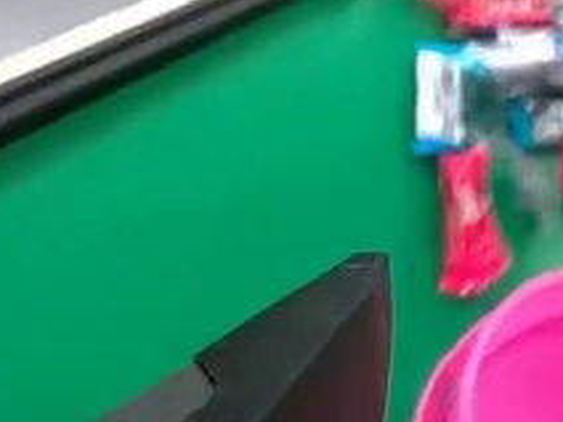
Camera distance of the surface at (x=155, y=229)?
A) 236 mm B) 428 mm
B)
Length of the straight line joining the surface at (x=266, y=155) and the surface at (x=397, y=110)?
A) 23 mm B) 91 mm C) 46 mm
B)
Distance of the surface at (x=266, y=155) from the lens?
A) 470 mm B) 862 mm
A)
